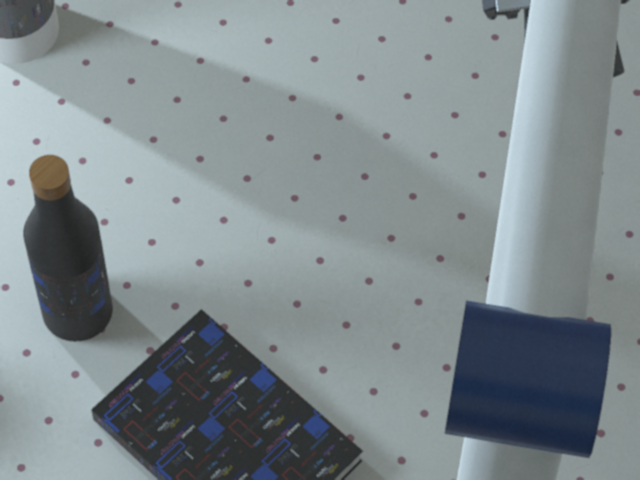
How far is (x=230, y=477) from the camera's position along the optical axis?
65.64 inches

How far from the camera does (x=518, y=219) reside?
3.724 feet

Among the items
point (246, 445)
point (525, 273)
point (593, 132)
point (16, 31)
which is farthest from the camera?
point (16, 31)

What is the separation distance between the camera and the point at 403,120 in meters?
1.854

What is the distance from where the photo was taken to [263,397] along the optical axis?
1701 millimetres

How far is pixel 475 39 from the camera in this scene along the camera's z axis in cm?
189.6

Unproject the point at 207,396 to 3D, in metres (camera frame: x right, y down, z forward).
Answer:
(-0.092, 0.128, 1.701)

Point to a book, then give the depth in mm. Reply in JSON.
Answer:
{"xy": [220, 415], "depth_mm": 1693}

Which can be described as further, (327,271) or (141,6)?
(141,6)

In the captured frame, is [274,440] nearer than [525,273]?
No

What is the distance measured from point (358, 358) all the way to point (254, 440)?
0.121 meters

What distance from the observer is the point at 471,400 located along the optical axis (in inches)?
41.79

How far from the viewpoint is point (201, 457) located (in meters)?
1.675

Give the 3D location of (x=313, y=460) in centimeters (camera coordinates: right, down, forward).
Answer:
(-0.5, 17.7, 167.5)

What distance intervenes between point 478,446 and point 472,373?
0.240 feet

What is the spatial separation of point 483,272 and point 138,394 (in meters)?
0.315

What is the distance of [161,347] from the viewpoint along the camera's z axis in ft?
5.648

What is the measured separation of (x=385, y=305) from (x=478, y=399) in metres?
0.706
